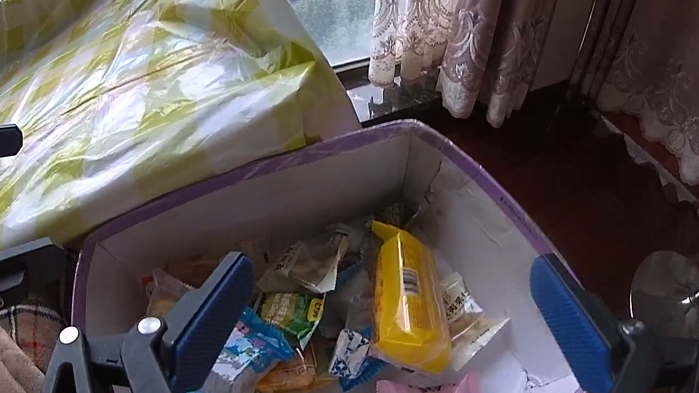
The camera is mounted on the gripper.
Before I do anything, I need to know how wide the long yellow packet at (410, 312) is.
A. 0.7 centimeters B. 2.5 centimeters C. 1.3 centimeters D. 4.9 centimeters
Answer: D.
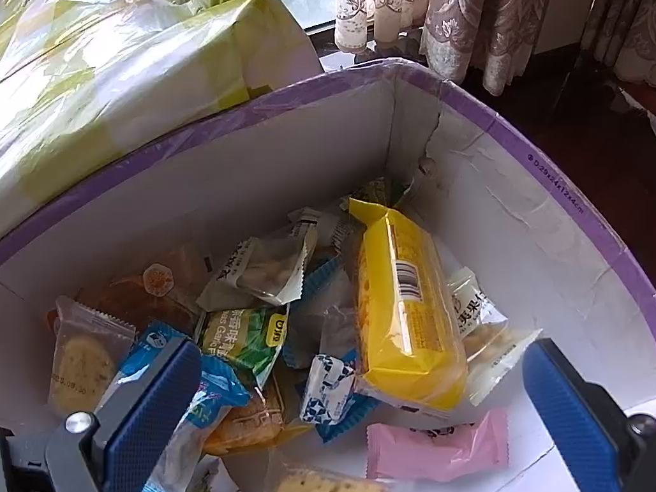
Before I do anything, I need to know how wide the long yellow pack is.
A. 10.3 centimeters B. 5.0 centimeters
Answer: B.
